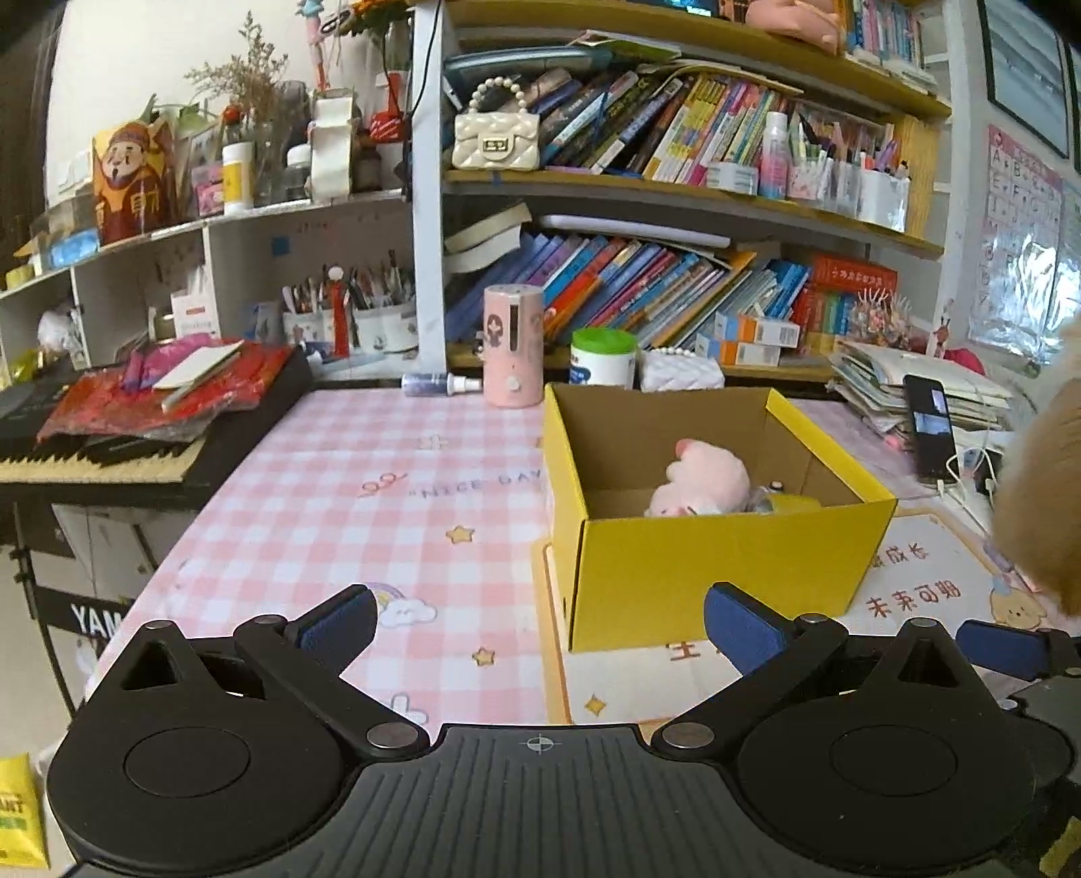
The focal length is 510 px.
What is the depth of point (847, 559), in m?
0.33
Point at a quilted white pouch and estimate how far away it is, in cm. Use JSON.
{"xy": [490, 141], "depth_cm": 60.2}
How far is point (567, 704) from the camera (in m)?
0.30
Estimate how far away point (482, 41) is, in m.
0.62
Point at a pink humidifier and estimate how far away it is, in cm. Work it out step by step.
Position in the image: (512, 330)
Endpoints: (512, 285), (512, 407)
Size in the image = 407 - 285 = 122 px
Real size ≈ 17.0 cm
Depth = focal length × real size / size in the image = 510 × 17.0 / 122 = 71.1 cm
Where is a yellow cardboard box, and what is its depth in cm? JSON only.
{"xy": [636, 577], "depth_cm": 30.8}
